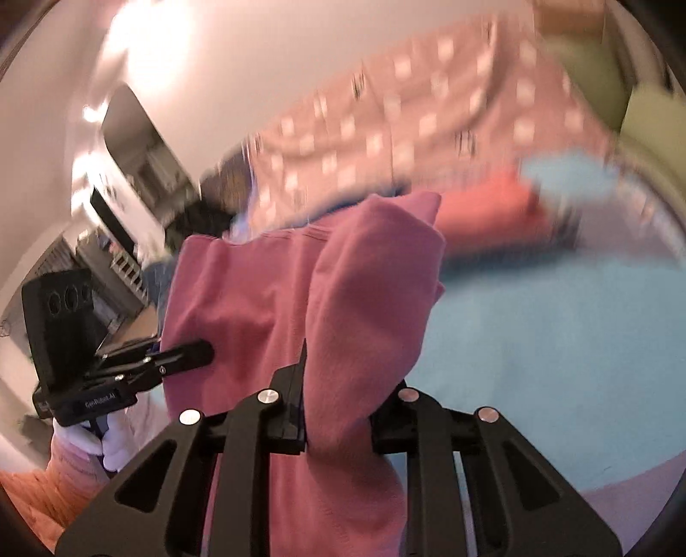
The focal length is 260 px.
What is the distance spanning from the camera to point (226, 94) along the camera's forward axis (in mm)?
1166

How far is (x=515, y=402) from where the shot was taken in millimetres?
162

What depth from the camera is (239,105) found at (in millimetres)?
1191

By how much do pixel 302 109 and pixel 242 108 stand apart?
1.476 ft

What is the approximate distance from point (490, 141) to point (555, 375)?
713 millimetres

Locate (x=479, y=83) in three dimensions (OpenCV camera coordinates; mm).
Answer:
(476, -663, 614)

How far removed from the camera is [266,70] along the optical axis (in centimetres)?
101.2

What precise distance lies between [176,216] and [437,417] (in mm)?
1601

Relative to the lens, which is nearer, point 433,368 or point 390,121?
point 433,368

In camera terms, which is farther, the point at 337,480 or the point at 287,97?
the point at 287,97

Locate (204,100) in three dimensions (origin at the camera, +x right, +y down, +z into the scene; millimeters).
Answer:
(-858, -1138, 1234)

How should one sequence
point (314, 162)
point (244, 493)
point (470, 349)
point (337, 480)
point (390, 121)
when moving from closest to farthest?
point (244, 493)
point (337, 480)
point (470, 349)
point (390, 121)
point (314, 162)

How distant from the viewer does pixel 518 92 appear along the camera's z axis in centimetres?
55.2

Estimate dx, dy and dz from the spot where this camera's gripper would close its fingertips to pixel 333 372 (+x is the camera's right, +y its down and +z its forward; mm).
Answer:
(-3, -10, -56)

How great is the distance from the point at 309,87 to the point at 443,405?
133.2 cm

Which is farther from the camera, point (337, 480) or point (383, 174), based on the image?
point (383, 174)

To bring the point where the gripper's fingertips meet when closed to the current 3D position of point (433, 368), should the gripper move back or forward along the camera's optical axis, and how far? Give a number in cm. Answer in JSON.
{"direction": "forward", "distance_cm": 9.5}

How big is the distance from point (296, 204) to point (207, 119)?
3.600 ft

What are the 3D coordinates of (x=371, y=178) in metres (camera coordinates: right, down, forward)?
(0.095, -0.306, 0.753)

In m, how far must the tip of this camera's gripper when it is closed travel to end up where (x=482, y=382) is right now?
0.145

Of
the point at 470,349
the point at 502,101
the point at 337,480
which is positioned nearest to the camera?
the point at 337,480

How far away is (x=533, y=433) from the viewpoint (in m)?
0.135

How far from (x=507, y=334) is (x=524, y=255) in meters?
0.119

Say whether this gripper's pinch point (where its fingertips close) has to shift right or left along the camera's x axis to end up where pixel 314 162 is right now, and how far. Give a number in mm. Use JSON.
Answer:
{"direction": "left", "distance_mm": 103}

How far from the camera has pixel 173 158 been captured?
316.0 cm

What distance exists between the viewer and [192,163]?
1609 millimetres

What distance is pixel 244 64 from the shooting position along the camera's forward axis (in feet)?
3.323
